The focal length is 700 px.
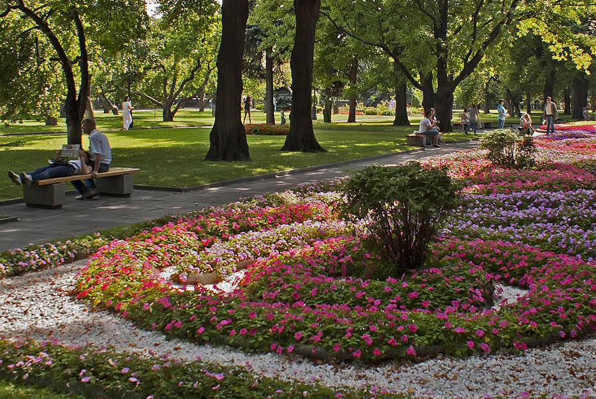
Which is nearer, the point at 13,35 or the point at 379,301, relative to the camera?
the point at 379,301

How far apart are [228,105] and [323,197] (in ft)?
26.4

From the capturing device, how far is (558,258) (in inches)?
315

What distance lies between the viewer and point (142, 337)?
6.18 metres

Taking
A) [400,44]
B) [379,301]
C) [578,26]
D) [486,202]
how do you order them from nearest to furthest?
[379,301] → [486,202] → [400,44] → [578,26]

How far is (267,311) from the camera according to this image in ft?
20.4

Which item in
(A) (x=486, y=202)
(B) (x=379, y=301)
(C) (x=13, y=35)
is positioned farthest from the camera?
(C) (x=13, y=35)

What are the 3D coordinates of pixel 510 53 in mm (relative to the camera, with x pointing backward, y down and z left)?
(-52534, -11383, -16630)

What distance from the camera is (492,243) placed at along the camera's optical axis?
338 inches

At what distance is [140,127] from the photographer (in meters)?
43.0

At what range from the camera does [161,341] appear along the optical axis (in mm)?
6065

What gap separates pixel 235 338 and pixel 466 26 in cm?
3101

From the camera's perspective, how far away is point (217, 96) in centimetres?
1994

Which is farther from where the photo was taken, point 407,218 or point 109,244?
point 109,244

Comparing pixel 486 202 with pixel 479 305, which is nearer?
pixel 479 305

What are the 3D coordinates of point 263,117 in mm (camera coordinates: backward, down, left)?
(-61552, -7245, 3021)

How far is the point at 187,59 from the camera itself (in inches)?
1863

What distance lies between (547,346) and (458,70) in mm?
31945

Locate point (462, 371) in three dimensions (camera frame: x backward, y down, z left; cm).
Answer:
(-526, 127, -123)

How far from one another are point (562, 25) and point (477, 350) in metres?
35.2

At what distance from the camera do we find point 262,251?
355 inches

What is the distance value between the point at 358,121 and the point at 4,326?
50651mm

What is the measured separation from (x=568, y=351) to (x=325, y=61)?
33874 millimetres
